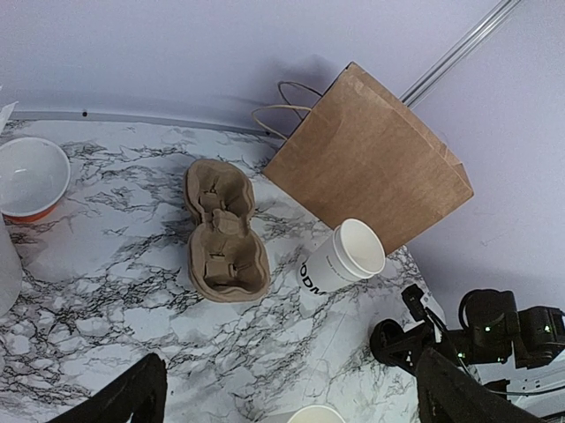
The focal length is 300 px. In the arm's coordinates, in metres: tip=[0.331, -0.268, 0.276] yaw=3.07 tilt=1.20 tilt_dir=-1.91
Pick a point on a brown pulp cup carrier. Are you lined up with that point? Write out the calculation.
Brown pulp cup carrier: at (228, 270)
Where the gripper would land if lowered straight down: (153, 395)
Gap right in the picture ≈ 0.069 m
Gap up in the picture ≈ 0.179 m
Picture right, in the arm's axes = (cos(yaw), sin(yaw)) = (cos(3.07), sin(3.07)) = (-0.997, 0.072)
Picture up, in the arm's axes = (-sin(yaw), cos(yaw)) = (-0.072, -0.997)
Move = gap right · picture right + gap up · picture up = 0.069 · (-0.997, 0.072) + 0.179 · (-0.072, -0.997) = (-0.082, -0.173) m
Goal = tip + move = (0.331, -0.268) + (-0.082, -0.173) = (0.249, -0.441) m
Distance to move = √((-0.082)² + (-0.173)²) = 0.191 m
Lined up (within 0.02 m)? 0.191 ≥ 0.02, so no
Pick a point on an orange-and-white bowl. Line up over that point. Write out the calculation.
Orange-and-white bowl: at (33, 165)
Where the gripper would land if lowered straight down: (153, 395)
Gap right in the picture ≈ -0.230 m
Gap up in the picture ≈ 0.211 m
Picture right, in the arm's axes = (cos(yaw), sin(yaw)) = (cos(3.07), sin(3.07)) = (-0.997, 0.072)
Picture up, in the arm's axes = (-sin(yaw), cos(yaw)) = (-0.072, -0.997)
Move = gap right · picture right + gap up · picture up = -0.230 · (-0.997, 0.072) + 0.211 · (-0.072, -0.997) = (0.214, -0.227) m
Goal = tip + move = (0.331, -0.268) + (0.214, -0.227) = (0.545, -0.495) m
Distance to move = √(0.214² + (-0.227)²) = 0.312 m
Lined up before moving (within 0.02 m)? 0.312 ≥ 0.02, so no
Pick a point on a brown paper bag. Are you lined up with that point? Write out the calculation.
Brown paper bag: at (362, 159)
Where the gripper would land if lowered straight down: (153, 395)
Gap right in the picture ≈ 0.222 m
Gap up in the picture ≈ 0.370 m
Picture right, in the arm's axes = (cos(yaw), sin(yaw)) = (cos(3.07), sin(3.07)) = (-0.997, 0.072)
Picture up, in the arm's axes = (-sin(yaw), cos(yaw)) = (-0.072, -0.997)
Move = gap right · picture right + gap up · picture up = 0.222 · (-0.997, 0.072) + 0.370 · (-0.072, -0.997) = (-0.248, -0.353) m
Goal = tip + move = (0.331, -0.268) + (-0.248, -0.353) = (0.083, -0.621) m
Distance to move = √((-0.248)² + (-0.353)²) = 0.431 m
Lined up (within 0.02 m)? 0.431 ≥ 0.02, so no
